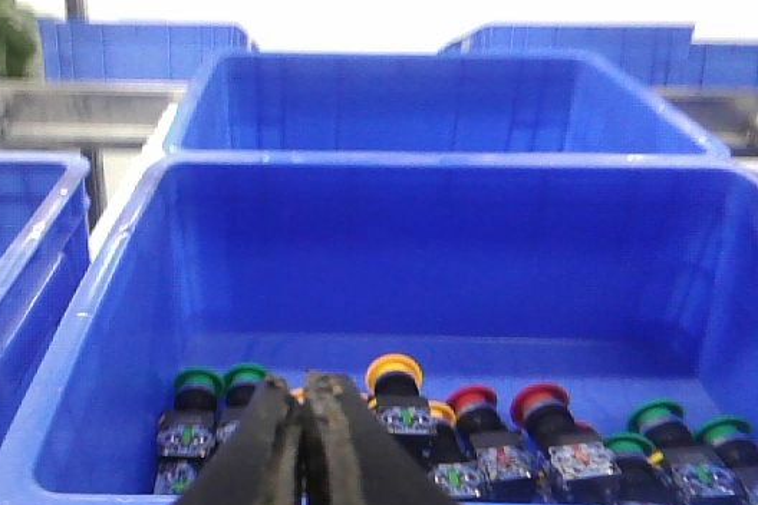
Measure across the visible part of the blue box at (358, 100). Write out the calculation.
True size: about 42.9 cm
Edges: (184, 99), (667, 104)
Apparent size = sqrt((667 - 184)^2 + (104 - 99)^2) = 483 px
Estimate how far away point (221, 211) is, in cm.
52.0
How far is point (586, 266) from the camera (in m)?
0.544
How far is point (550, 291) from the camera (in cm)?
55.5
